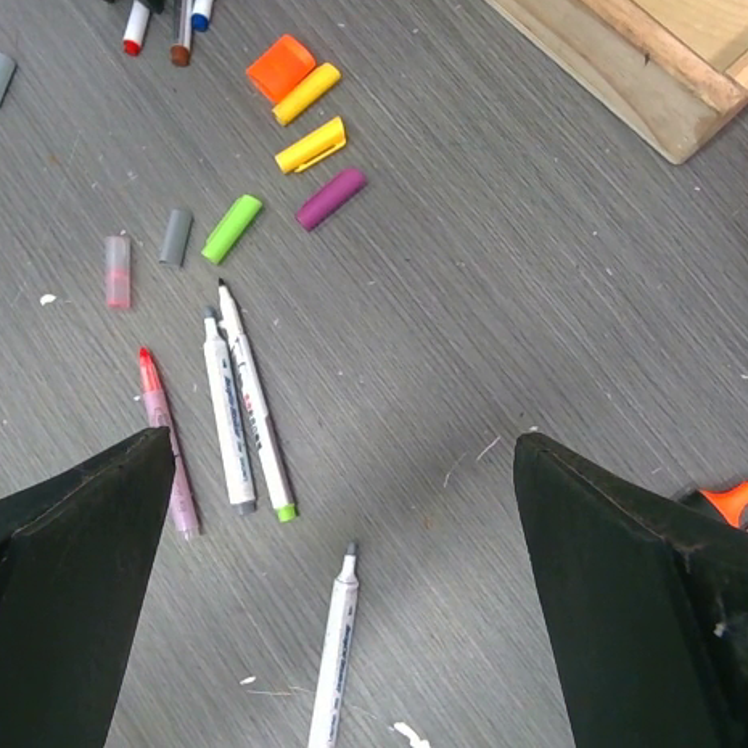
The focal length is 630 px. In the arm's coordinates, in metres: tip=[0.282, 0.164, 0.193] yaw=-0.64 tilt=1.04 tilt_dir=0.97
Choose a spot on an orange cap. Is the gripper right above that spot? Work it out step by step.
Orange cap: pixel (279, 71)
Spot straight below the gripper: (370, 461)
Gap right in the picture ≈ -0.048 m
Gap up in the picture ≈ 0.211 m
Picture right, in the arm's axes = (cos(yaw), sin(yaw)) = (cos(-0.64), sin(-0.64)) = (0.802, -0.597)
Picture up, in the arm's axes = (-sin(yaw), cos(yaw)) = (0.597, 0.802)
Move = gap right × picture right + gap up × picture up = -0.048 × (0.802, -0.597) + 0.211 × (0.597, 0.802) = (0.087, 0.198) m
Target = tip + move = (0.282, 0.164) + (0.087, 0.198) = (0.369, 0.362) m
Length of the move = √(0.087² + 0.198²) = 0.216 m
Lined up (within 0.02 m)? 0.216 ≥ 0.02, so no
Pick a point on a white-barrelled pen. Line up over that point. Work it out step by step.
White-barrelled pen: pixel (217, 353)
Spot straight below the gripper: (370, 461)
Gap right in the picture ≈ -0.080 m
Gap up in the picture ≈ 0.056 m
Picture right, in the arm's axes = (cos(yaw), sin(yaw)) = (cos(-0.64), sin(-0.64)) = (0.802, -0.597)
Picture up, in the arm's axes = (-sin(yaw), cos(yaw)) = (0.597, 0.802)
Move = gap right × picture right + gap up × picture up = -0.080 × (0.802, -0.597) + 0.056 × (0.597, 0.802) = (-0.031, 0.093) m
Target = tip + move = (0.282, 0.164) + (-0.031, 0.093) = (0.251, 0.257) m
Length of the move = √((-0.031)² + 0.093²) = 0.098 m
Lined up to begin with (within 0.02 m)? 0.098 ≥ 0.02, so no
